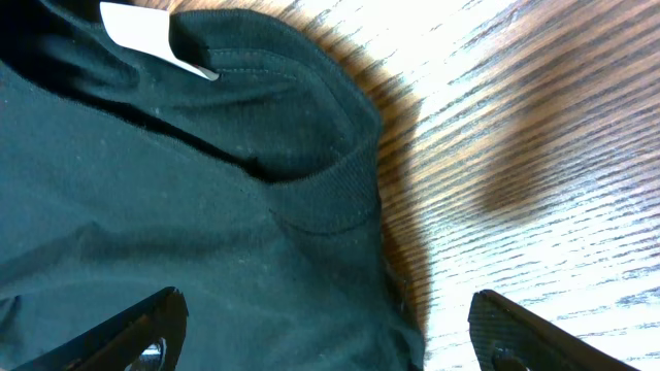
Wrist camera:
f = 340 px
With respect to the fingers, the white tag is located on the left.
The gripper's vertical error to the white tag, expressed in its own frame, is 7.4 cm up.
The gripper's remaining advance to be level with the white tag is 6.3 cm.
